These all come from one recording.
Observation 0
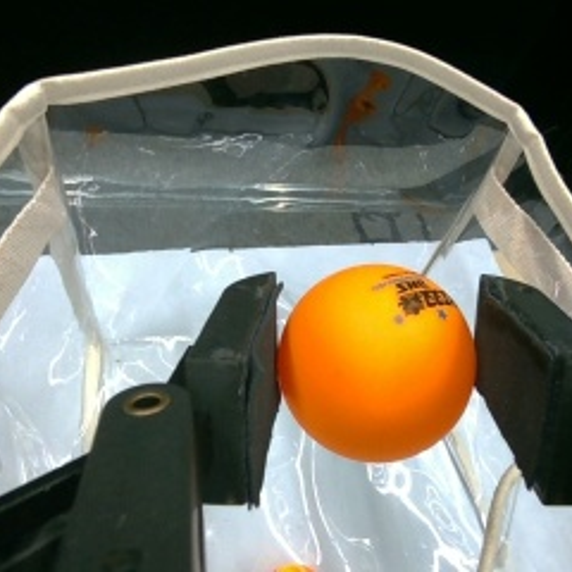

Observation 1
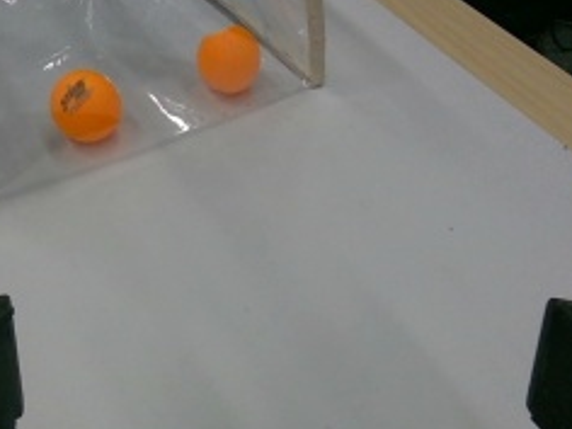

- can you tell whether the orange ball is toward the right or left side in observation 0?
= right
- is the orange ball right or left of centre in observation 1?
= left
